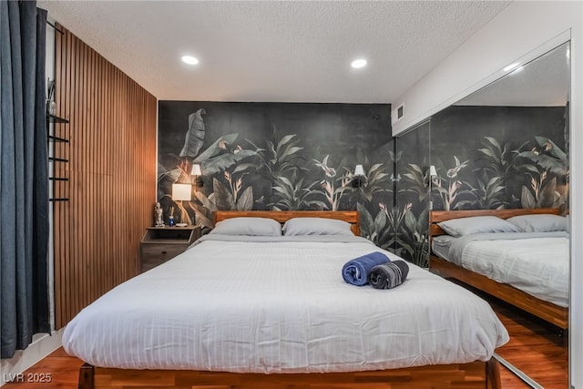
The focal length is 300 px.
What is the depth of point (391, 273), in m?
1.542
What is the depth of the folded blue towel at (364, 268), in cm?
161.9
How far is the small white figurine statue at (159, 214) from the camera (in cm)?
372.1
